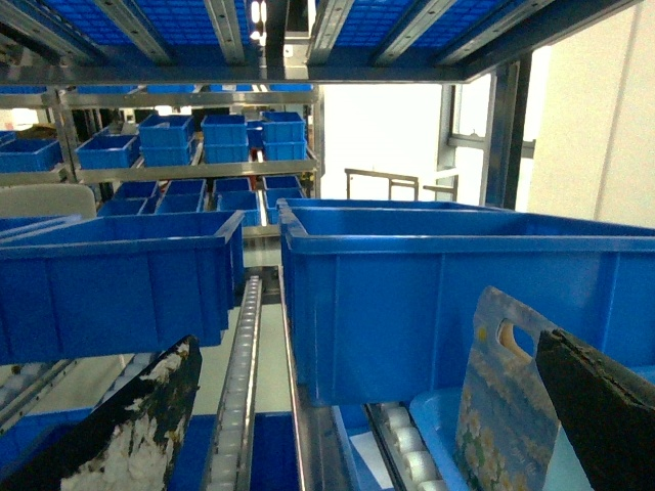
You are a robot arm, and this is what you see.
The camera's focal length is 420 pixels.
Pixel (422, 294) sits 39 cm from the camera.
Given pixel (425, 462) and pixel (513, 436), the farther one from the lens is pixel (425, 462).
The depth at pixel (114, 71) is 82 cm.
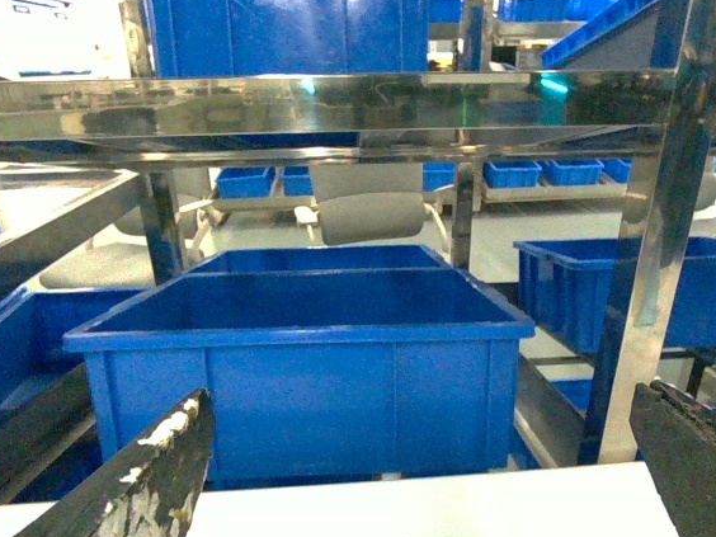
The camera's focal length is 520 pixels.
Pixel (335, 363) sits 51 cm from the camera.
Given pixel (626, 241) and pixel (180, 429), the farther one from the lens is pixel (626, 241).
The depth at pixel (673, 238) is 39 cm.
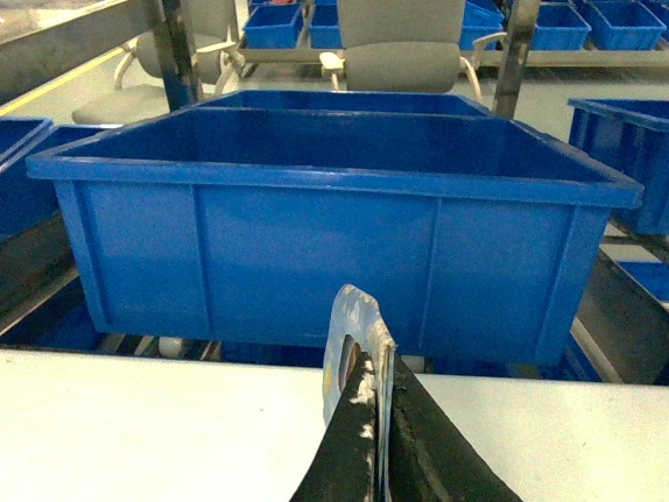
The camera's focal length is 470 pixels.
Pixel (276, 278) sits 40 cm from the camera.
Given pixel (438, 333) and pixel (51, 404), the farther one from the lens is pixel (438, 333).
The depth at pixel (119, 30) is 78 cm.
